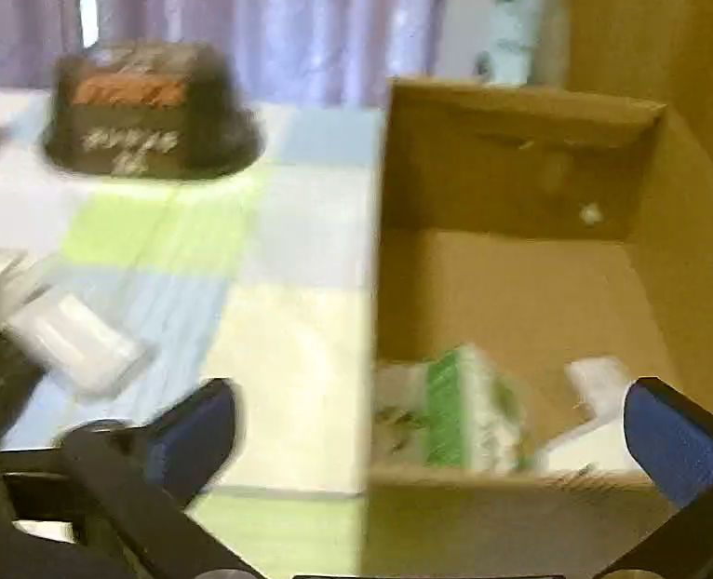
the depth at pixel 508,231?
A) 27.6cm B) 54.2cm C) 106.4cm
B
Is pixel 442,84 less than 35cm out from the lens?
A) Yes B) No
B
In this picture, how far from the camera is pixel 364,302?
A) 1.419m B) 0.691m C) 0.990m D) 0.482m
D
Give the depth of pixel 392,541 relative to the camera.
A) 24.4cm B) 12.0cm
A
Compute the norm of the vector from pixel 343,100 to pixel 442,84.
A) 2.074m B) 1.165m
B
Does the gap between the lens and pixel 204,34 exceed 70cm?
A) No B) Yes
B
